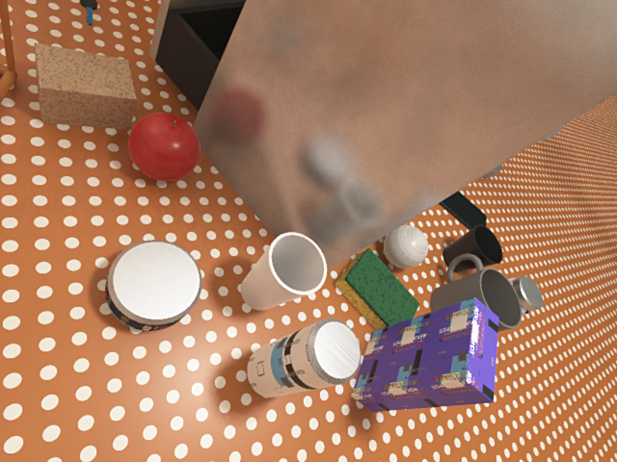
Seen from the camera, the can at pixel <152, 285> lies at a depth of 33.9cm.
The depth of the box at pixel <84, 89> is 36.9cm.
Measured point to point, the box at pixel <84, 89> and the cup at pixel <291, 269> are 28.5cm apart.
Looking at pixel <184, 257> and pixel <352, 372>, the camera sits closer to pixel <352, 372>.
